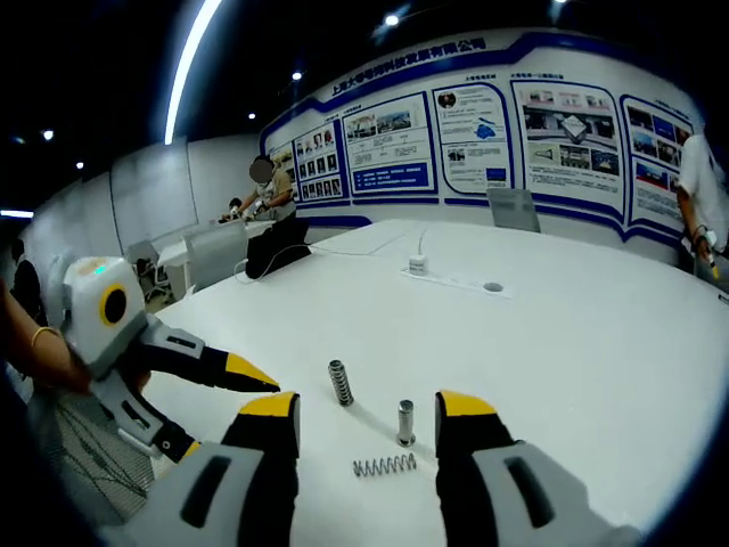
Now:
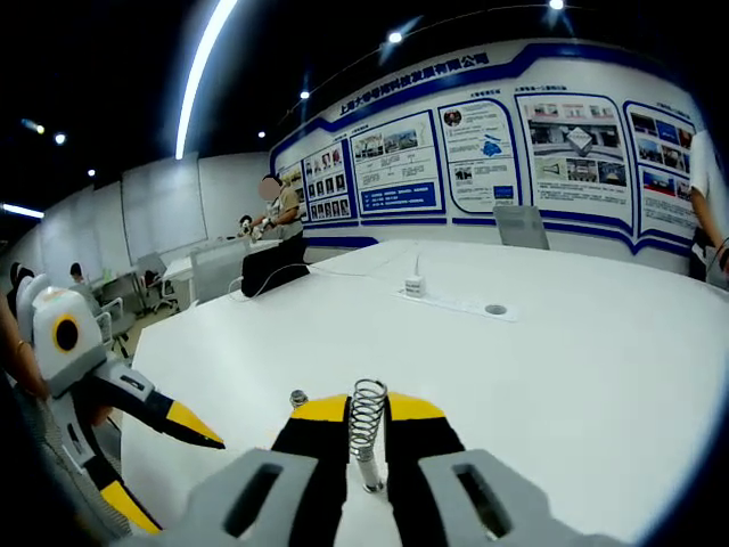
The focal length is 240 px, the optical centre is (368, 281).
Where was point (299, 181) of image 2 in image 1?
[289, 162]
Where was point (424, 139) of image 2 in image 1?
[417, 120]
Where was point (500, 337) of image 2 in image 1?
[500, 313]
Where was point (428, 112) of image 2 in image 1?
[422, 94]
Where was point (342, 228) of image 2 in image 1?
[334, 207]
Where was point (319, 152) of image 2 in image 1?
[310, 132]
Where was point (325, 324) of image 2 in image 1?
[336, 302]
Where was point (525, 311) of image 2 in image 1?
[521, 290]
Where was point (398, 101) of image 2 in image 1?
[391, 83]
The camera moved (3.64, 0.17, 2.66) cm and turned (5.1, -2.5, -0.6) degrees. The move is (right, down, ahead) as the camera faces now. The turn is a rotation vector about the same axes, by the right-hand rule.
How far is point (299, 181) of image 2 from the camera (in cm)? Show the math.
Match in image 1: (289, 162)
Lens distortion: too large to triangulate
Estimated depth ≈ 374.2 cm
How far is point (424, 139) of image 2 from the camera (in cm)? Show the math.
Match in image 1: (417, 120)
Lens distortion: too large to triangulate
Estimated depth ≈ 202.8 cm
